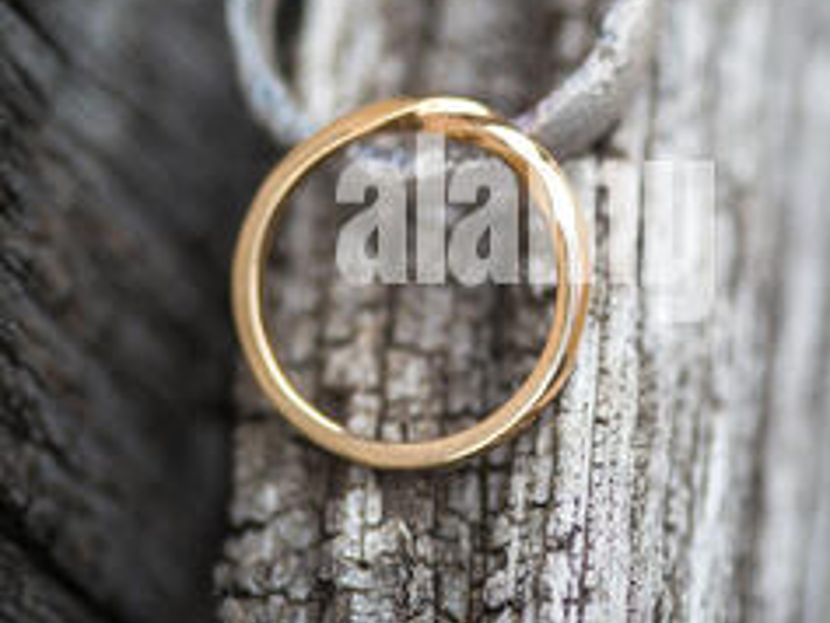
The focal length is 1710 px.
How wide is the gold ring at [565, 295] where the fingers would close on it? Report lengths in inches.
About 0.8 inches.
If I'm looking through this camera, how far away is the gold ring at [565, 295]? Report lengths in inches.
About 3.5 inches.
